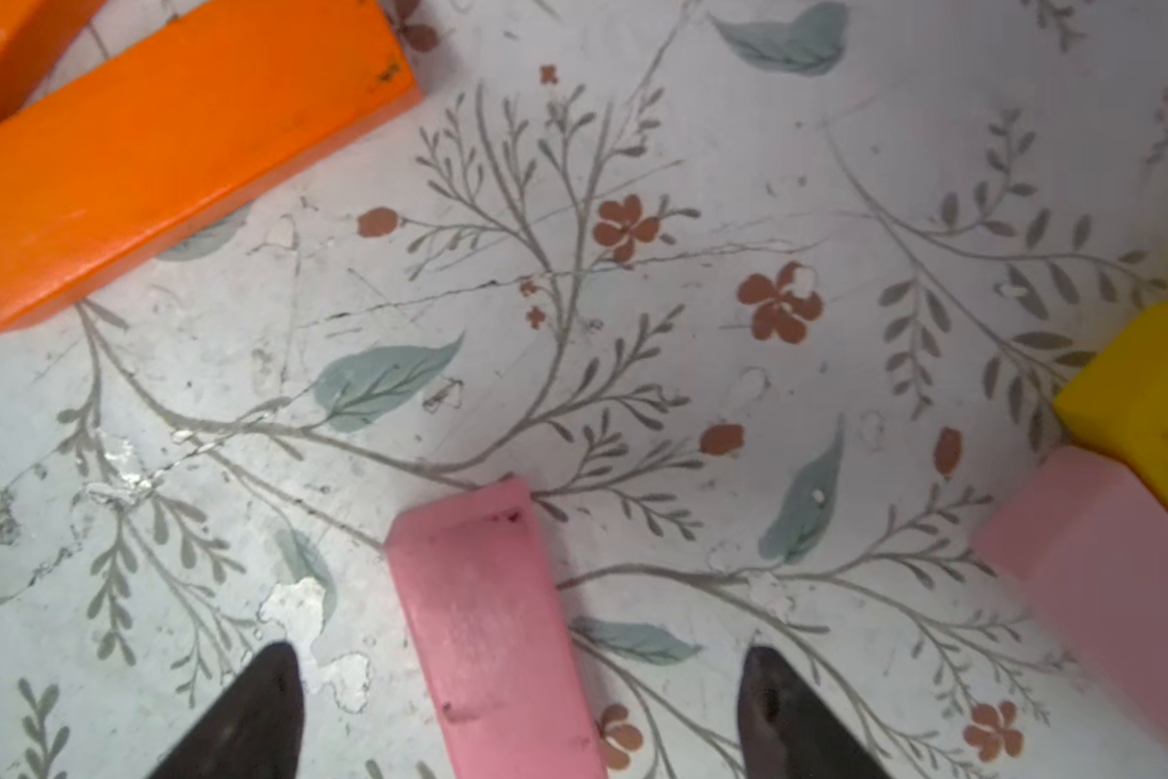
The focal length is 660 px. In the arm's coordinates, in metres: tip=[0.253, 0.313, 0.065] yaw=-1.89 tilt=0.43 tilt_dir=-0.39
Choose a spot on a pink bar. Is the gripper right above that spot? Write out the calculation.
Pink bar: pixel (498, 652)
Spot straight below the gripper: (519, 589)
Offset right in the picture ≈ -0.004 m
Offset up in the picture ≈ -0.012 m
Picture right, in the arm's axes = (cos(yaw), sin(yaw)) = (cos(-1.89), sin(-1.89)) = (-0.314, -0.949)
Picture up, in the arm's axes = (-sin(yaw), cos(yaw)) = (0.949, -0.314)
Move = offset right × picture right + offset up × picture up = -0.004 × (-0.314, -0.949) + (-0.012) × (0.949, -0.314) = (-0.010, 0.008) m
Goal = tip + move = (0.253, 0.313) + (-0.010, 0.008) = (0.243, 0.321) m
Length of the move = √((-0.010)² + 0.008²) = 0.013 m
Lined up (within 0.02 m)? 0.013 < 0.02, so yes
